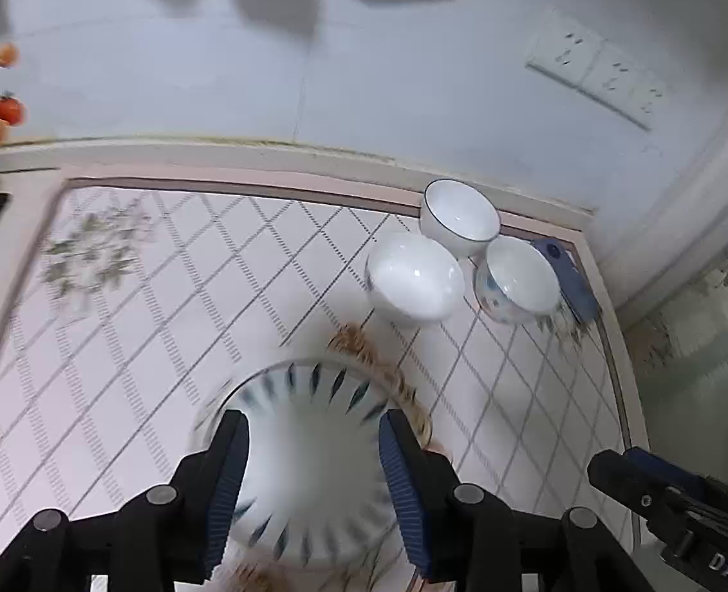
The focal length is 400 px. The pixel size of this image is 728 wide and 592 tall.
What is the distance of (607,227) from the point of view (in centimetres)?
65.4

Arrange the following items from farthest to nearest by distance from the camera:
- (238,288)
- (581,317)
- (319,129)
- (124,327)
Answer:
(581,317)
(319,129)
(238,288)
(124,327)

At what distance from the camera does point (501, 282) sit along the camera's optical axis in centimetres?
48.3

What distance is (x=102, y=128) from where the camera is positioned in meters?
0.433

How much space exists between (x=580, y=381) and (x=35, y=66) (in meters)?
0.856

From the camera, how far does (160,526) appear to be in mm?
60

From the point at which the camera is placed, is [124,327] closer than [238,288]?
Yes

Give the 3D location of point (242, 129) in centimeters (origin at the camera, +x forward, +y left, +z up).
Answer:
(48.4, 15.8, 22.8)

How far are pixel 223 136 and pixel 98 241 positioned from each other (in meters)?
0.220

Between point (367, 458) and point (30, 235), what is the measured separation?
0.503 metres

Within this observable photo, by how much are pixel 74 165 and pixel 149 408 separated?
40.6cm

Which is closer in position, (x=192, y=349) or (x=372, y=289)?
(x=192, y=349)

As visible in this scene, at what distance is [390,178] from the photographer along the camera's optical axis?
1.860ft

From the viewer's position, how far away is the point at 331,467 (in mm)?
331

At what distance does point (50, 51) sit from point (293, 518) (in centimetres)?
60.4

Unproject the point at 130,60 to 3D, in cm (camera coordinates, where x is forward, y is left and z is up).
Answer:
(36.0, 27.2, 29.7)

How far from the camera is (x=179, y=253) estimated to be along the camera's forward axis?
0.428m

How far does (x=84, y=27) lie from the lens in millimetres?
299

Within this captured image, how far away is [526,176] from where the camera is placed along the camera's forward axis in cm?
58.6

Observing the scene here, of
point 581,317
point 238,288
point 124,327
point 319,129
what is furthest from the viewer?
point 581,317

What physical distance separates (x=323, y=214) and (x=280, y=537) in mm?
391

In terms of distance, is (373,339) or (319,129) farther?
(319,129)

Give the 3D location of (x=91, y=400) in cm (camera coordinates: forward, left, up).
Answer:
(31.1, 26.6, -10.2)
